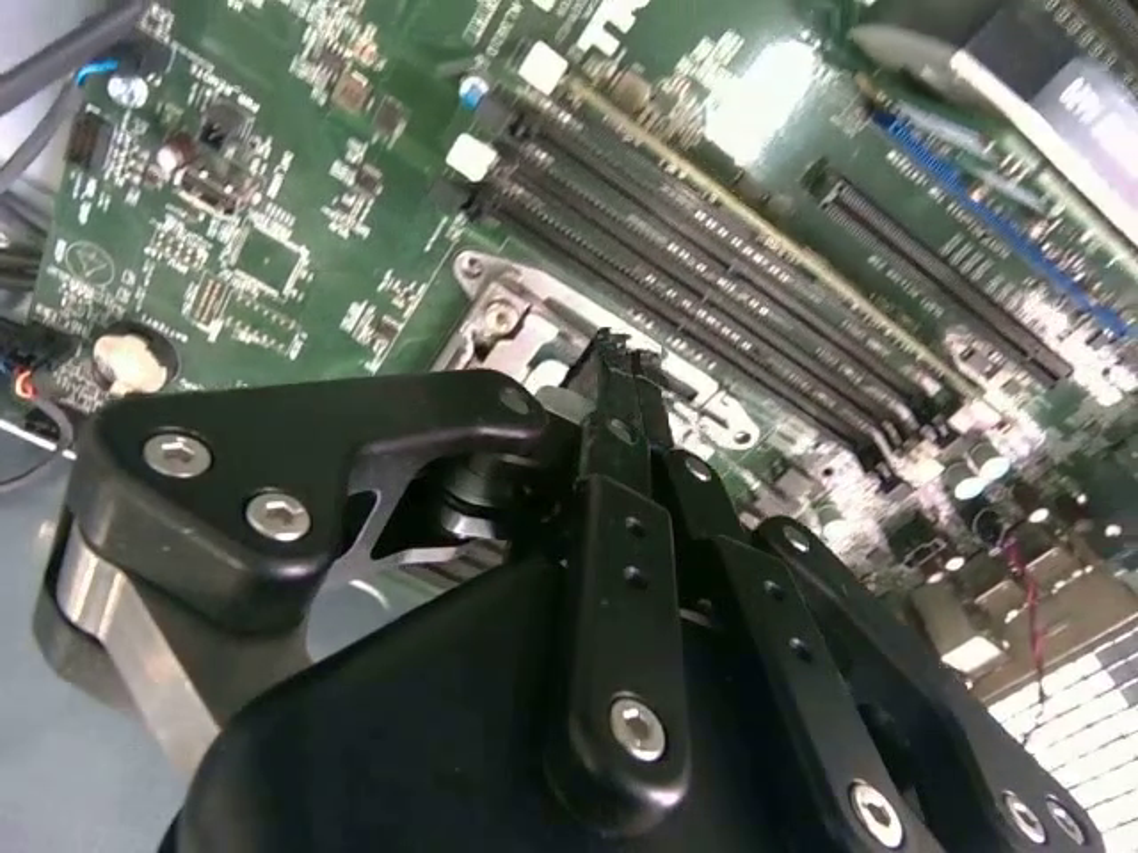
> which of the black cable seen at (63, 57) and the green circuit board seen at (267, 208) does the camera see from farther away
green circuit board
